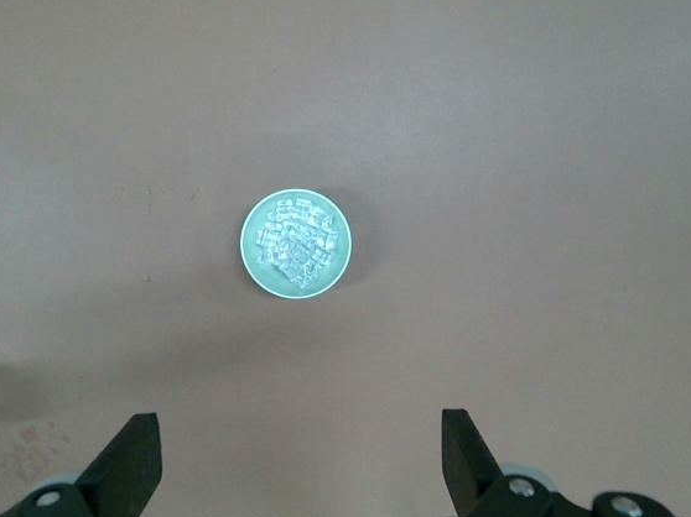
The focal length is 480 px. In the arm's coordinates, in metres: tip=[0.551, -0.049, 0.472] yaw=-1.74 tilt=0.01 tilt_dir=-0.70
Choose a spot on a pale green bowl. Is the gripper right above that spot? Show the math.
Pale green bowl: pixel (269, 277)
Spot straight below the gripper: (319, 256)
Offset right in the image ~ -0.063 m
Offset up in the image ~ -0.025 m
Image right, in the arm's axes = (cos(yaw), sin(yaw)) = (cos(-1.74), sin(-1.74)) = (-0.168, -0.986)
Image up, in the arm's axes = (-sin(yaw), cos(yaw)) = (0.986, -0.168)
Move = offset right * image right + offset up * image up = -0.063 * (-0.168, -0.986) + (-0.025) * (0.986, -0.168) = (-0.014, 0.066) m
Target = tip + move = (0.551, -0.049) + (-0.014, 0.066) = (0.537, 0.017) m
Length of the move = sqrt((-0.014)**2 + 0.066**2) = 0.067 m
Lined up (within 0.02 m)? 0.067 >= 0.02, so no
